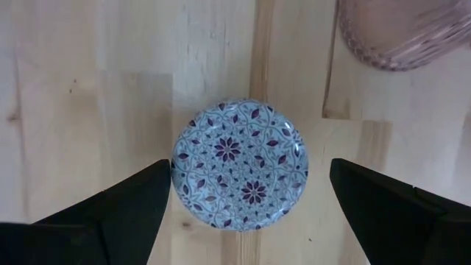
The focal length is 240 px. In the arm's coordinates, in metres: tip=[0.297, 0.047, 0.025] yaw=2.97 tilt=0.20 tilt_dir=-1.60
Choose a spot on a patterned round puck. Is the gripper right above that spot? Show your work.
Patterned round puck: pixel (239, 163)
Where the gripper would land: (258, 173)
Offset right in the image: about -0.008 m
Offset up in the image: about 0.006 m
Image right, in the arm's axes = (cos(yaw), sin(yaw)) = (cos(2.97), sin(2.97)) = (-0.985, 0.171)
Image up, in the arm's axes = (-sin(yaw), cos(yaw)) = (-0.171, -0.985)
Move = offset right * image right + offset up * image up = -0.008 * (-0.985, 0.171) + 0.006 * (-0.171, -0.985) = (0.007, -0.007) m
Target = tip + move = (0.297, 0.047) + (0.007, -0.007) = (0.304, 0.040) m
Length of the move = sqrt(0.007^2 + (-0.007)^2) = 0.010 m
Lined up (within 0.02 m)? 0.010 < 0.02, so yes
